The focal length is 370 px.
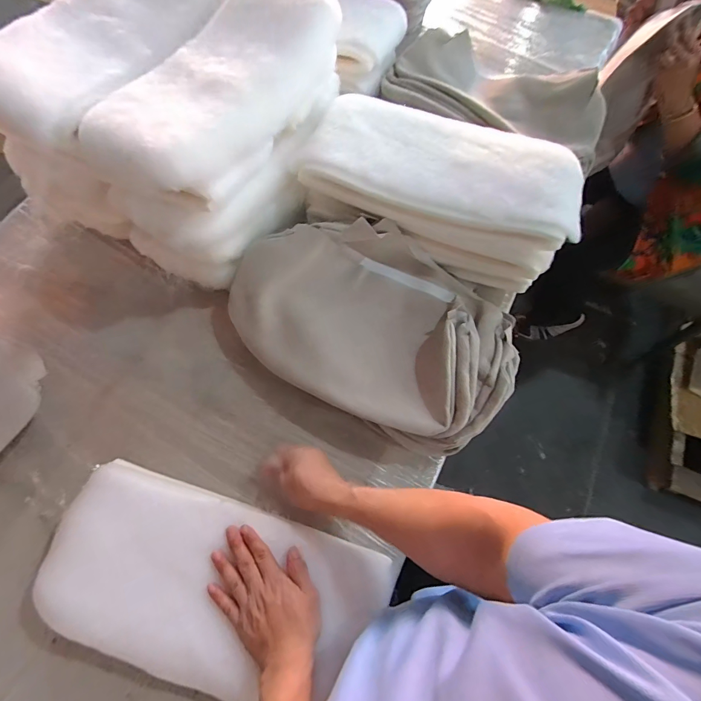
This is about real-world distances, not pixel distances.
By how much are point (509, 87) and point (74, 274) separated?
3.386 feet

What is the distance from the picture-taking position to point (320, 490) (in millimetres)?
499

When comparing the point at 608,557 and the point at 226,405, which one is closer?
the point at 608,557

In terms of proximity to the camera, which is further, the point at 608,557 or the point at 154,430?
the point at 154,430

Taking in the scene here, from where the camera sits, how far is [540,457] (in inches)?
52.89

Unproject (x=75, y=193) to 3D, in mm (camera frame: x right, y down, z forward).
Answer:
(-467, -268, 625)

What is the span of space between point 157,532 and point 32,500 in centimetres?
25.9

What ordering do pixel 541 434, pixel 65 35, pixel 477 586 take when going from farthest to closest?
pixel 541 434
pixel 65 35
pixel 477 586

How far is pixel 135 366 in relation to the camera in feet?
2.155

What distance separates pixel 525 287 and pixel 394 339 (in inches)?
10.61

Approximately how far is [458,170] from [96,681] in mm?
921

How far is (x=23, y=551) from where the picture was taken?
1.880ft

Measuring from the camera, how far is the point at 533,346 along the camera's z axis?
1.399 metres

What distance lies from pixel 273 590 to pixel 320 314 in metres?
0.406

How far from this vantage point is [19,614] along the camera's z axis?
1.745 ft

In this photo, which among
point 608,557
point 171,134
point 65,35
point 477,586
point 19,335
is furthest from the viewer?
point 19,335

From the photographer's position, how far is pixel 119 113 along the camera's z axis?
0.499 m

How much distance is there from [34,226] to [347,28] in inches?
29.15

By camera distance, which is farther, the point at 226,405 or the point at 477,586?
the point at 226,405

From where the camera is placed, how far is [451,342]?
58.4 cm

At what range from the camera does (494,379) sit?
22.70 inches

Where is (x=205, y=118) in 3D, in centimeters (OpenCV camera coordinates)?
(-19.9, -31.8, 50.4)

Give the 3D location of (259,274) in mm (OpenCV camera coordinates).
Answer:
(-155, -129, 626)
